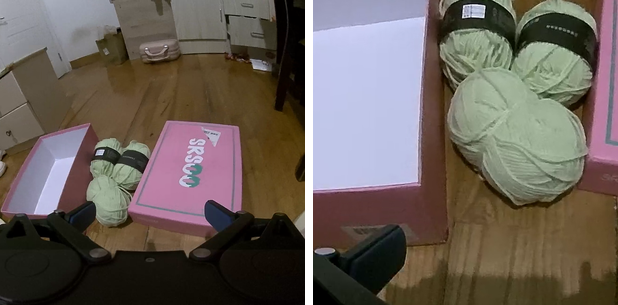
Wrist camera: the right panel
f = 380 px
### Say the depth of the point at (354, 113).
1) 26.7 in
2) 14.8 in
2

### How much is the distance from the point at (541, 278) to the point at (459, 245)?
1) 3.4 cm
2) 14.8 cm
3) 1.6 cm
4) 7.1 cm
4

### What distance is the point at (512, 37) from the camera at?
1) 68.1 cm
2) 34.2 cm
2

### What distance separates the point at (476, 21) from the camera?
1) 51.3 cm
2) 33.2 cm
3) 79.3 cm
2

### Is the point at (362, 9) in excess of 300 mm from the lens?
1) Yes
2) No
1

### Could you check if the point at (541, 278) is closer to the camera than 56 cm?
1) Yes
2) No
1

